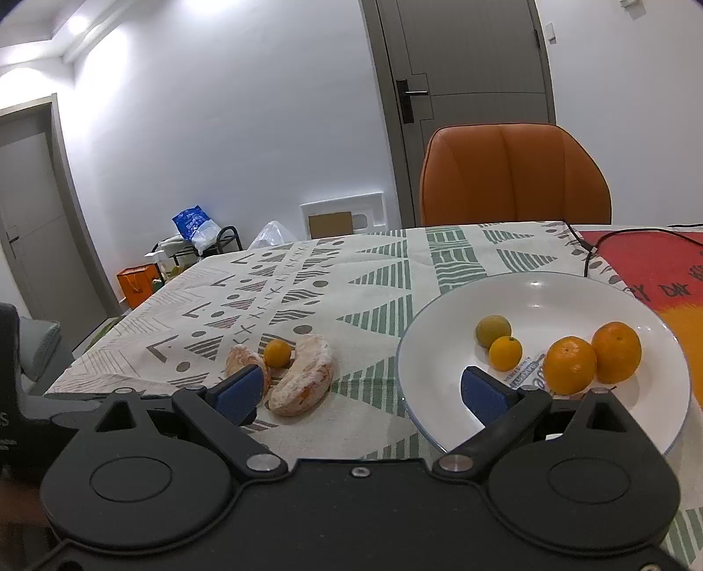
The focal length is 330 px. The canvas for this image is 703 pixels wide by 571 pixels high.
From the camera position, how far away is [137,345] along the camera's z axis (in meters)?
0.342

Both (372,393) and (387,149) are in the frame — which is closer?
(372,393)

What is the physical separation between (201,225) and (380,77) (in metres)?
1.328

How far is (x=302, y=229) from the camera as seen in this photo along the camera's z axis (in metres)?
1.846

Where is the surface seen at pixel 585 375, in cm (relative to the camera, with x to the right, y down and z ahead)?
(14.2, 5.4, 16.6)

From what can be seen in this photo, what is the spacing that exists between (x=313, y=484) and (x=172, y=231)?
2395 millimetres

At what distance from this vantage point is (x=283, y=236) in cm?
171.0

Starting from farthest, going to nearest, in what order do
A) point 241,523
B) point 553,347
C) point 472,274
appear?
point 472,274
point 553,347
point 241,523

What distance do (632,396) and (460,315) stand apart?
15.2 cm

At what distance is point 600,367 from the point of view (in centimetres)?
17.1

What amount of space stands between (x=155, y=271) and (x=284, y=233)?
115.8cm

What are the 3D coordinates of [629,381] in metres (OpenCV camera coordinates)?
(0.188, 0.064, 0.165)

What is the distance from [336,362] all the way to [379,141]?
152.4cm

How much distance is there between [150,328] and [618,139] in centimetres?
141.2

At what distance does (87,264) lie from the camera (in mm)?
2002

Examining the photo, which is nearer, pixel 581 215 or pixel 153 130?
pixel 581 215

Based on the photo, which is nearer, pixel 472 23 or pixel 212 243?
pixel 472 23

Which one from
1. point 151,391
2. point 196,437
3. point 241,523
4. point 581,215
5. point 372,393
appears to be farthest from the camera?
point 581,215

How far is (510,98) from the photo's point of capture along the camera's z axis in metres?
1.308

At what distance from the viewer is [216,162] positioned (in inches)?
68.19

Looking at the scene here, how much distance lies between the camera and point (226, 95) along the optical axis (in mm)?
1519

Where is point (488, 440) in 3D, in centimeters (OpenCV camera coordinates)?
(2.8, 3.3, 6.3)

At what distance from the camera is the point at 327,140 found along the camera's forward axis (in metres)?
1.589
